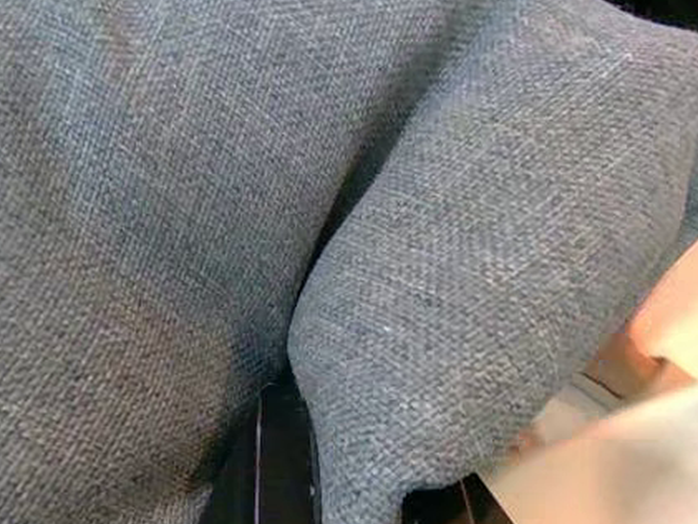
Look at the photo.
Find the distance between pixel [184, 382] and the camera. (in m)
From the viewpoint of this photo, pixel [184, 382] is 0.083 meters away.
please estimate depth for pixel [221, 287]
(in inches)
Pixel [221, 287] appears at a camera distance of 3.5 inches.
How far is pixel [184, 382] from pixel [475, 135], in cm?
The Euclidean distance from pixel [184, 382] to pixel [475, 135] measures 4.8 centimeters.
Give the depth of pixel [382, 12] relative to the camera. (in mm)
The depth of pixel [382, 12] is 96 millimeters.
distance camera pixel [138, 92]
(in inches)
Relative to the camera, pixel [138, 92] sits at a depth of 3.3 inches.
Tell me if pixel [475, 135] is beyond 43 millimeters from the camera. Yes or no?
yes
